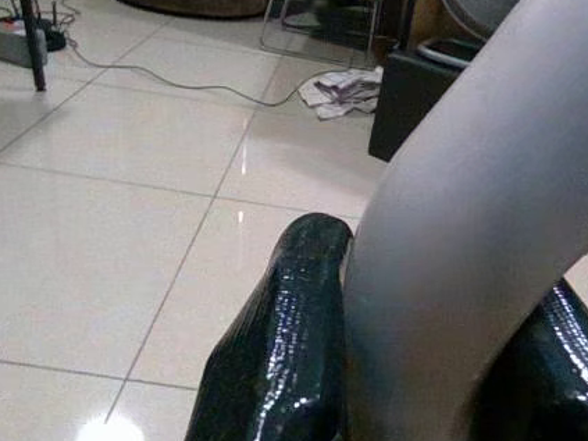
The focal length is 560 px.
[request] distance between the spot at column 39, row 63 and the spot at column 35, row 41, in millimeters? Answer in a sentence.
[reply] The estimated distance from the spot at column 35, row 41 to the spot at column 39, row 63 is 55 mm.
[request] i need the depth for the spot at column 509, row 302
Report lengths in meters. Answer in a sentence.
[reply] Relative to the camera, the spot at column 509, row 302 sits at a depth of 0.06 m.
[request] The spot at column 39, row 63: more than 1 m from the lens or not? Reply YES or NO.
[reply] YES
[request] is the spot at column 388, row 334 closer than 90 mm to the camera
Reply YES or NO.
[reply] YES
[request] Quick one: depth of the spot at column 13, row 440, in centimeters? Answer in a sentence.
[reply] The spot at column 13, row 440 appears at a camera distance of 77 cm.
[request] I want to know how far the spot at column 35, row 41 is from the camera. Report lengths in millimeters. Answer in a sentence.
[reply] The camera is separated from the spot at column 35, row 41 by 1430 mm.
